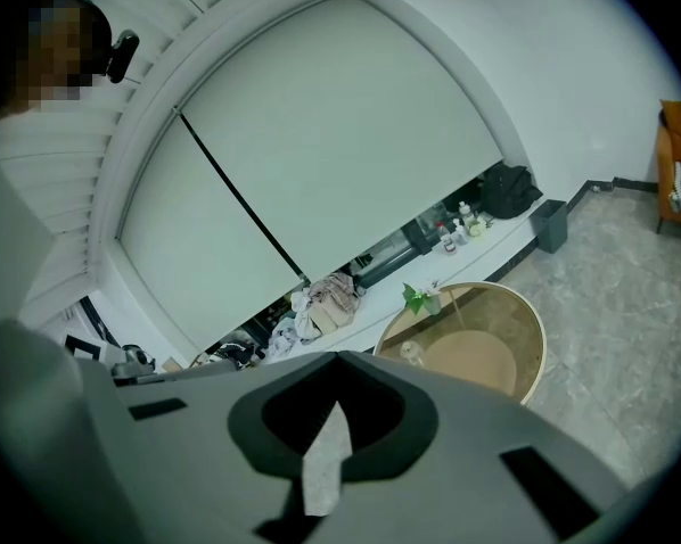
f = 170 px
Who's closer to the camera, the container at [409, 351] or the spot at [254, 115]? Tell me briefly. The closer one is the container at [409, 351].
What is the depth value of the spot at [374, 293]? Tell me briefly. Somewhere near 1232 mm.
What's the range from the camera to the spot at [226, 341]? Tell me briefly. 1764 mm from the camera.
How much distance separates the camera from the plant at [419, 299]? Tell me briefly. Around 611 mm.
